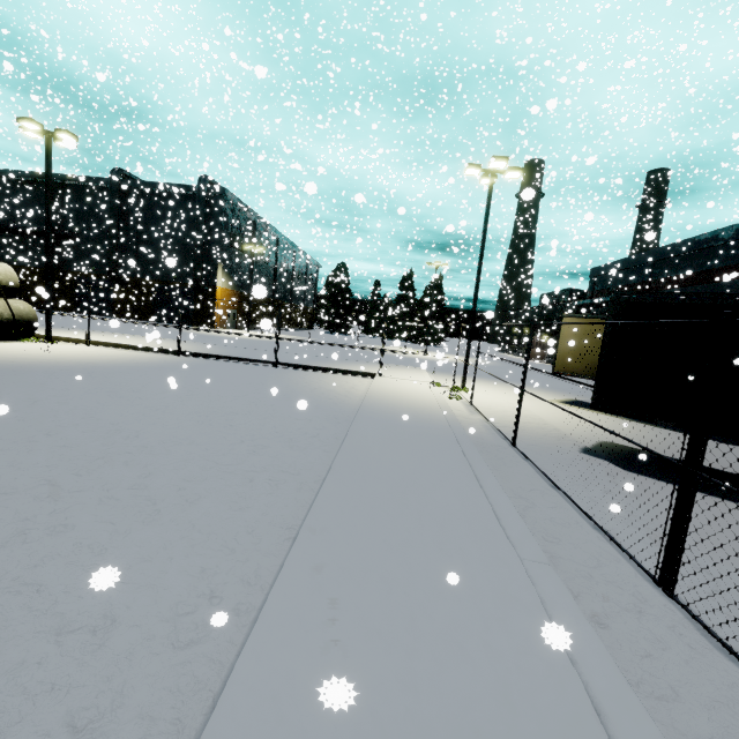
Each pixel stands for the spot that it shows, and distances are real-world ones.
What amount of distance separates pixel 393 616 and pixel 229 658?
132cm

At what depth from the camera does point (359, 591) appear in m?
3.40

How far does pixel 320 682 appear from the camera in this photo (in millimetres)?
2502

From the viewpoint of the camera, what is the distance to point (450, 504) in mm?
5344

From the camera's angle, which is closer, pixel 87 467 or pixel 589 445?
pixel 87 467

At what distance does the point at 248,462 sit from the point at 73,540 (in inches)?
108

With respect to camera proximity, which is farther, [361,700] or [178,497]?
[178,497]

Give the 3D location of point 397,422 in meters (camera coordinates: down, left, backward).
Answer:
(1.38, -0.74, -9.71)

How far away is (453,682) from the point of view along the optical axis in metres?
2.61

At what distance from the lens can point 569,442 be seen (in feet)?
33.0

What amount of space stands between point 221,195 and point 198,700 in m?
47.2

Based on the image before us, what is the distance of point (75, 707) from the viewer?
2332 millimetres

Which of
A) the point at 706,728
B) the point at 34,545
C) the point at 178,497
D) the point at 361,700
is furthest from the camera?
the point at 178,497

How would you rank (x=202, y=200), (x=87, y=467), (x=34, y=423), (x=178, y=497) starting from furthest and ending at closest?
(x=202, y=200)
(x=34, y=423)
(x=87, y=467)
(x=178, y=497)

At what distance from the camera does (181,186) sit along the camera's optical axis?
4128 centimetres

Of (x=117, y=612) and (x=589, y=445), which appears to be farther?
(x=589, y=445)

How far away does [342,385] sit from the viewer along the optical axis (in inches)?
604

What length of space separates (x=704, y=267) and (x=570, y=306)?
18.2 meters

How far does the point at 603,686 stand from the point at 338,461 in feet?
14.8

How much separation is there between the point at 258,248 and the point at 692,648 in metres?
45.8

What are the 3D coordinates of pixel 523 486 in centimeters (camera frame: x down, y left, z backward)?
(211, -278, -667)

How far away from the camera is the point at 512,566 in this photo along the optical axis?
4.01 m

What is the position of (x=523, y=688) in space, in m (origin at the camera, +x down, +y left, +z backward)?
(2.27, -1.10, -2.62)
